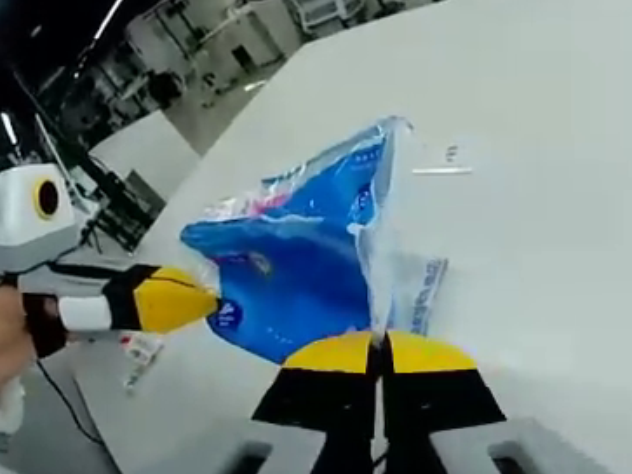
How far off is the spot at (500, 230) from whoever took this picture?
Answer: Somewhere near 326 mm.
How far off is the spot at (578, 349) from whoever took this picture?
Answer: Somewhere near 220 mm.
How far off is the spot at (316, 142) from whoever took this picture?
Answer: Somewhere near 637 mm.
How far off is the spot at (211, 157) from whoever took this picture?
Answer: Somewhere near 902 mm.
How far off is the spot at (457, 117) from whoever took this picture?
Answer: Somewhere near 460 mm.
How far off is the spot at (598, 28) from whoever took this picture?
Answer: Somewhere near 380 mm.
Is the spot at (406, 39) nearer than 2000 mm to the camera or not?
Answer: yes
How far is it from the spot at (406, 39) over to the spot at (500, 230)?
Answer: I'd say 585 mm.
